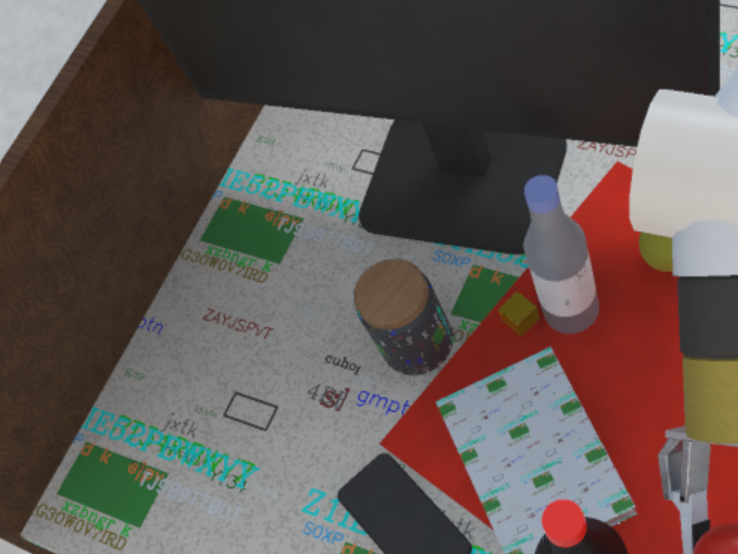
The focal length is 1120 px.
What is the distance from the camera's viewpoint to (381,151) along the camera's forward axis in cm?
135.0

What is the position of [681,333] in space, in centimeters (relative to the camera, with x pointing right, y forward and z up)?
(22.1, 77.8, -4.0)

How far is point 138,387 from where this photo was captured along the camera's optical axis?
4.237 feet

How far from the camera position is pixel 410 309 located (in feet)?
3.602

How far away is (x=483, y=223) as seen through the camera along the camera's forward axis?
1.260m

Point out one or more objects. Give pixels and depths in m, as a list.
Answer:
- phone (405, 523): 1.113 m
- book (532, 453): 1.095 m
- bottle (559, 260): 1.051 m
- jar (404, 317): 1.096 m

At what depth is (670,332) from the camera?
1.142 meters

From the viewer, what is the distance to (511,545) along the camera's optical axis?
105.5cm

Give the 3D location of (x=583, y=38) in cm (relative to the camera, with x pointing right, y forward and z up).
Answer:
(19.3, 100.7, 21.5)

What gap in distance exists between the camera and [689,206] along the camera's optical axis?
0.745 m

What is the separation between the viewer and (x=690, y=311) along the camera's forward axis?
2.505 ft
